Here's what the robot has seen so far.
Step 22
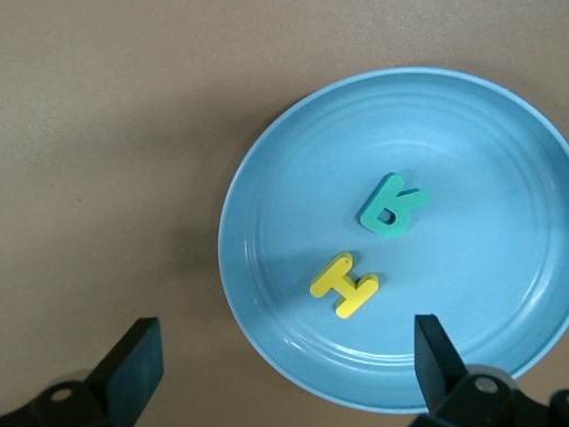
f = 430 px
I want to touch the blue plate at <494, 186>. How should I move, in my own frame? To get to the blue plate at <494, 186>: 0.108 metres right, 0.040 metres up and 0.074 metres forward.
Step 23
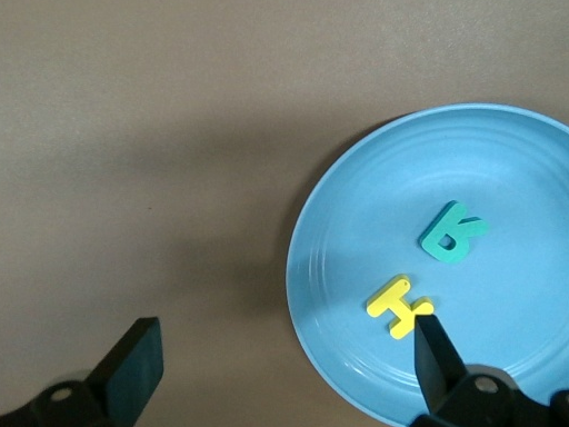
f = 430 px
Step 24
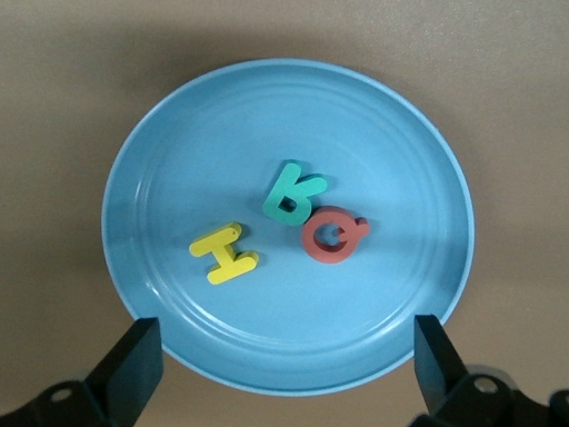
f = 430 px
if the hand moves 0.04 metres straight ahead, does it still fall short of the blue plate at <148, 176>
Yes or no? yes
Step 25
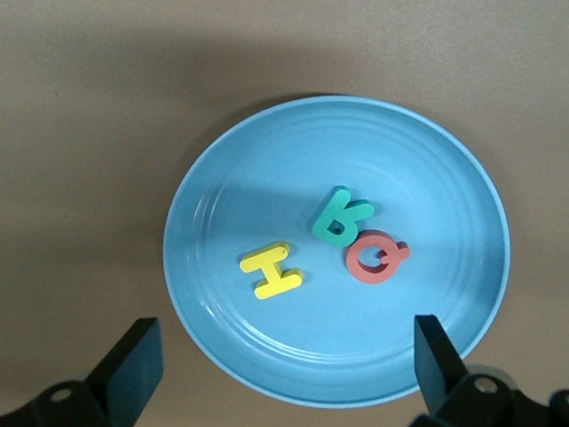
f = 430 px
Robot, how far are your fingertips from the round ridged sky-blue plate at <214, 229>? Roughly 0.110 metres.
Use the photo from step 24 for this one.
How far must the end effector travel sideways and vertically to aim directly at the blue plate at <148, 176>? The offset is 0.079 metres left and 0.046 metres up.
